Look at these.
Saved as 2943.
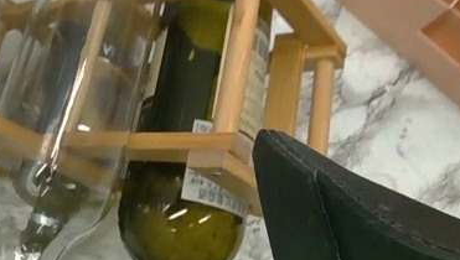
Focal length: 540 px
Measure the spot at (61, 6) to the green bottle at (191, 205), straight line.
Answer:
~12.7 centimetres
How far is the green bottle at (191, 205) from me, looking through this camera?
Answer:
~29.5 centimetres
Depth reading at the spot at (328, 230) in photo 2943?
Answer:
~10.8 centimetres
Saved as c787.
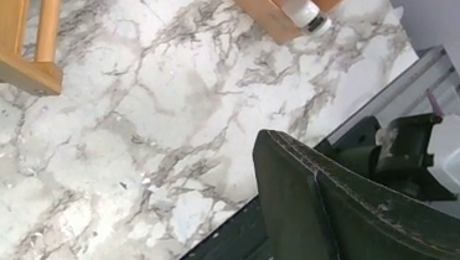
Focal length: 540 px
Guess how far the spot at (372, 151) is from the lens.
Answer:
~64.6 centimetres
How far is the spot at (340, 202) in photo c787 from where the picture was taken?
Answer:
~10.2 centimetres
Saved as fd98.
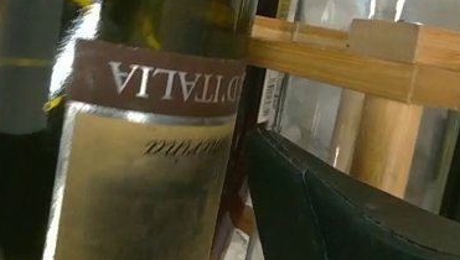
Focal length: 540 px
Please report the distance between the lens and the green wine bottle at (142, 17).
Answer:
~12.0 centimetres
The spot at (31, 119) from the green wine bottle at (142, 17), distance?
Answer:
~3.6 centimetres
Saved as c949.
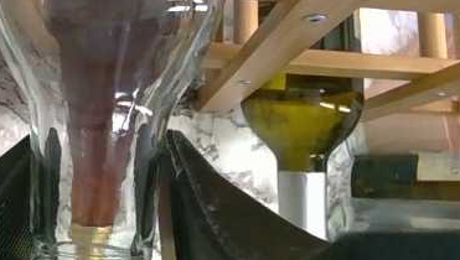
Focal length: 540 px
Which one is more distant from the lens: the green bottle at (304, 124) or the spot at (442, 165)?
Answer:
the spot at (442, 165)
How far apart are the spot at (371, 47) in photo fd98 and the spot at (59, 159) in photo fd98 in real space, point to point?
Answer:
~7.9 centimetres
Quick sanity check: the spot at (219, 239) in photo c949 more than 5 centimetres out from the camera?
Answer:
yes
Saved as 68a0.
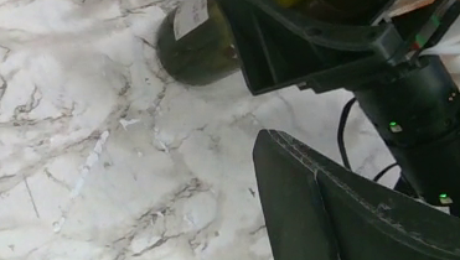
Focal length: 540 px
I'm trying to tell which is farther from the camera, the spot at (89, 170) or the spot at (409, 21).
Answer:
the spot at (89, 170)
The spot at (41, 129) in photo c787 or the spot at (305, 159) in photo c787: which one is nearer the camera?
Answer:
the spot at (305, 159) in photo c787
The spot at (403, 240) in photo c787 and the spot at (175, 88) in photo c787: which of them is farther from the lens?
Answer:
the spot at (175, 88) in photo c787
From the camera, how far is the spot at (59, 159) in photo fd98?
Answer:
~12.4 centimetres
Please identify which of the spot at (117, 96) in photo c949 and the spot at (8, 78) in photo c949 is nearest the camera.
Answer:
the spot at (117, 96) in photo c949
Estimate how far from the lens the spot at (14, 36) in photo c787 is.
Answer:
~30.4 centimetres
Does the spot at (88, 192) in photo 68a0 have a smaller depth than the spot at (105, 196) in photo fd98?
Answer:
no
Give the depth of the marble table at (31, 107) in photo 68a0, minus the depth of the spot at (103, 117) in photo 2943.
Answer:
13.2 centimetres
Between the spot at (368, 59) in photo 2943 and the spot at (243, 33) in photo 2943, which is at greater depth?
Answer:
the spot at (368, 59) in photo 2943
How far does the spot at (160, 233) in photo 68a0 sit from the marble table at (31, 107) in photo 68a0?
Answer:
~14.0 centimetres
